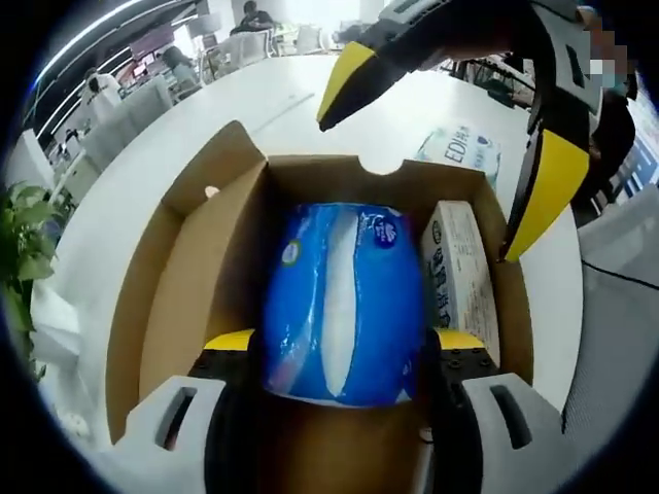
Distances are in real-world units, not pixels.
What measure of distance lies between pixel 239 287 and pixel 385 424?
140 millimetres

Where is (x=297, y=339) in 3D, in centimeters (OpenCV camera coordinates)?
(-2.2, 5.2, 10.5)

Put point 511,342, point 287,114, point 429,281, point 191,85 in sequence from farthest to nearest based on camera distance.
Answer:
point 191,85
point 287,114
point 429,281
point 511,342

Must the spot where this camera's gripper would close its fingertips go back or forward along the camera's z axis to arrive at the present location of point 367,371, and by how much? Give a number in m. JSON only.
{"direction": "back", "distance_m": 0.027}

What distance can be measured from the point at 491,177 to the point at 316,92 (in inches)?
16.14

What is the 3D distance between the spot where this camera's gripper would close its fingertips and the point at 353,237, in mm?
54

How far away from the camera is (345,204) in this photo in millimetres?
148

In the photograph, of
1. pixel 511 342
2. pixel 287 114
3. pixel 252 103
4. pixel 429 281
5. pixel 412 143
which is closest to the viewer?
pixel 511 342

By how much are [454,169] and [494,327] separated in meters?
0.10

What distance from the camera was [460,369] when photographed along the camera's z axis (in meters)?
0.06

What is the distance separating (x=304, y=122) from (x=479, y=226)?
309mm

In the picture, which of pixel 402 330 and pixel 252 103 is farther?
pixel 252 103

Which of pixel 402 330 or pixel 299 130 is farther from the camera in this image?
pixel 299 130

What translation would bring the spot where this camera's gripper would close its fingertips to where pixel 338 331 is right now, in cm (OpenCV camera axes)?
(0.2, -0.2, -1.7)

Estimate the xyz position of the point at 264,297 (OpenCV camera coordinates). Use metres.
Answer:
(-0.046, 0.036, 0.126)

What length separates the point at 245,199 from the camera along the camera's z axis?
0.12m

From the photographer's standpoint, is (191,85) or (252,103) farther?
(191,85)

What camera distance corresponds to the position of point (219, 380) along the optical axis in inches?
2.19

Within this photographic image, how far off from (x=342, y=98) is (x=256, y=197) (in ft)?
0.25

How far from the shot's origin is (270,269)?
5.32 inches

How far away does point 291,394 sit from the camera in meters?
0.09

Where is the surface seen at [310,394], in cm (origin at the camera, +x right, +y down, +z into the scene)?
(-1.5, 8.1, 9.2)

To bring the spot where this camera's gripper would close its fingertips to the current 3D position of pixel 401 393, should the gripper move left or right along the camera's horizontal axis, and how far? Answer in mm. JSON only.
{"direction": "right", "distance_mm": 38}

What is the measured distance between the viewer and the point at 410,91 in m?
0.40

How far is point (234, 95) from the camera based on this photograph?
1.506 ft

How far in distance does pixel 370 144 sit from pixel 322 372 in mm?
275

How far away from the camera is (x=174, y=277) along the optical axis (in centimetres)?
13.6
